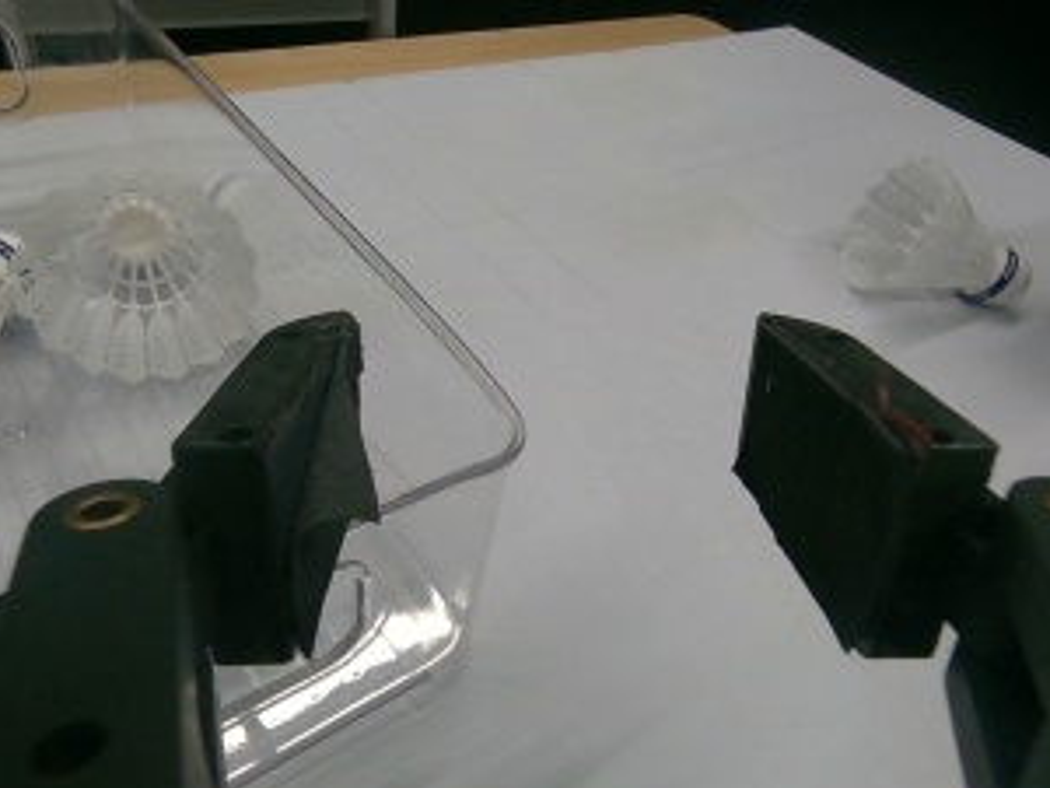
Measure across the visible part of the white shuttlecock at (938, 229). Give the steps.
Actual size ~ 5.6 cm
Edge pixels: (933, 296), (943, 167)
Apparent size = sqrt((943 - 933)**2 + (296 - 167)**2) = 129 px
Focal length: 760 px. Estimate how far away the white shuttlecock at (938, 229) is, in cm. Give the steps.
Depth = focal length * actual size / apparent size = 760 * 5.6 / 129 = 33.0 cm
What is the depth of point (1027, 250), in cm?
40.5
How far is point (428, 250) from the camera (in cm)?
31.8
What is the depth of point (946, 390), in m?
0.306
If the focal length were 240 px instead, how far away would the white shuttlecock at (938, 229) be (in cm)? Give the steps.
Depth = focal length * actual size / apparent size = 240 * 5.6 / 129 = 10.4 cm
